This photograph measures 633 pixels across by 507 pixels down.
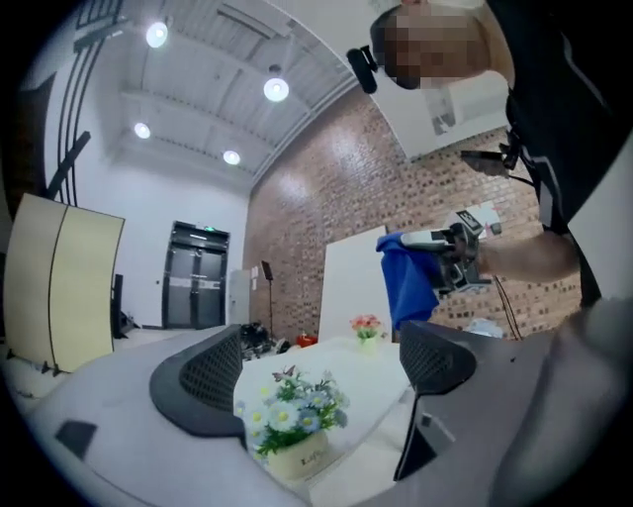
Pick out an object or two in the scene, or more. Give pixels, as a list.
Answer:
- pot (295, 458)

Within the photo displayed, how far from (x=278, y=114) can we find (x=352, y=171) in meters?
3.61

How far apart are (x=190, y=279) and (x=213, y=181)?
11.642ft

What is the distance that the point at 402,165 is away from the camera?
5.135 ft

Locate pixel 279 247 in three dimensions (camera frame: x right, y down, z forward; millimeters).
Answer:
(-903, -111, 3243)

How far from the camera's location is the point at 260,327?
10.233ft

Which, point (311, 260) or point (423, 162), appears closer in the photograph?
point (423, 162)

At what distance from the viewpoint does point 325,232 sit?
7.612ft

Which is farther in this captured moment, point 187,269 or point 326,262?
point 187,269

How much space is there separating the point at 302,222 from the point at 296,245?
446mm

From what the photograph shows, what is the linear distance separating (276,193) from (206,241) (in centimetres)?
286.1

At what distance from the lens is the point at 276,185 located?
155.55 inches

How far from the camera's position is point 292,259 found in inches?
111.28

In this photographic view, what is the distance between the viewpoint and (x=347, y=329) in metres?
1.55

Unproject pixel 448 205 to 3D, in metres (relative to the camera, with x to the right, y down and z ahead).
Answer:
(1.259, -0.459, 1.177)

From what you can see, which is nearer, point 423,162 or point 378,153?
point 423,162

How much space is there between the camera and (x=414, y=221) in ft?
4.63

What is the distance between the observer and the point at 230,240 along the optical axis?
479.4 cm
